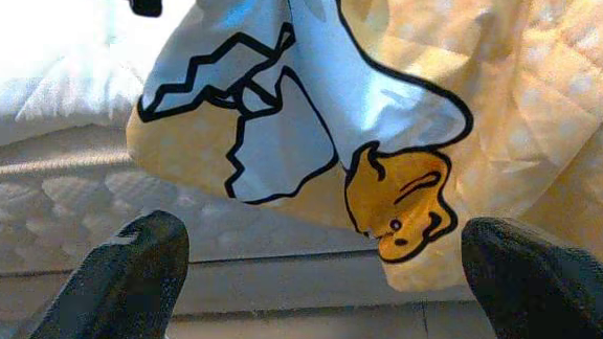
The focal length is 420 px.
### will need to grip the orange cartoon, how wide is it
1) 1.3 inches 2) 0.9 inches 3) 3.2 inches 4) 2.1 inches
3) 3.2 inches

### From the camera, how far is the orange cartoon?
1) 14.1 inches 2) 8.4 inches
1) 14.1 inches

